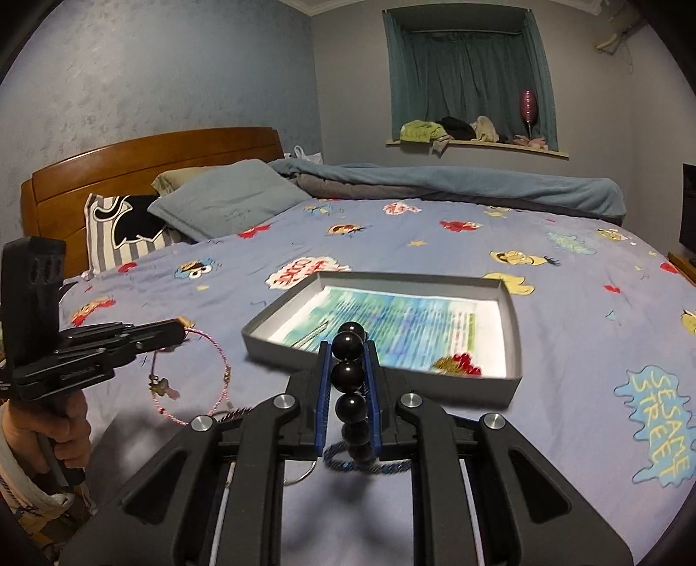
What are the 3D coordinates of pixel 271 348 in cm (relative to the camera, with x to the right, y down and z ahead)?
(-7.7, 6.7, 27.2)

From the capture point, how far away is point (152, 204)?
83.8 cm

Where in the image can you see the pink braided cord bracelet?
(218,375)

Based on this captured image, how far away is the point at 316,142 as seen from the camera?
2.25 metres

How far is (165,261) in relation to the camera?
671 mm

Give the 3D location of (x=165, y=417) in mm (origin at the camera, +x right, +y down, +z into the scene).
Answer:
(-189, 138, 210)

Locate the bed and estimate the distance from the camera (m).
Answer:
(566, 348), 0.221 m

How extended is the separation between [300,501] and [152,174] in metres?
1.41

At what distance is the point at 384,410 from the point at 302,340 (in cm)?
25.5

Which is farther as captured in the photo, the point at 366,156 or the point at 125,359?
the point at 366,156

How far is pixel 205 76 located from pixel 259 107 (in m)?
0.52

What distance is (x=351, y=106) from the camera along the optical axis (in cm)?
208.1

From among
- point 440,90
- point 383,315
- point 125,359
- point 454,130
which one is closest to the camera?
point 125,359

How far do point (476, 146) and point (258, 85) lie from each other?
5.906 feet

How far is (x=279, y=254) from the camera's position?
0.64 metres

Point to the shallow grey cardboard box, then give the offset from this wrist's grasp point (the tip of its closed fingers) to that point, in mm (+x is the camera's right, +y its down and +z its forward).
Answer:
(513, 344), offset (167, 22, 94)

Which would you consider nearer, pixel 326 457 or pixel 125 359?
pixel 125 359

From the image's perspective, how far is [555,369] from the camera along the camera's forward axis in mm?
201

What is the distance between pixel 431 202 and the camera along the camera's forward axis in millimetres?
1092

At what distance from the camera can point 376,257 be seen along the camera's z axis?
0.56m
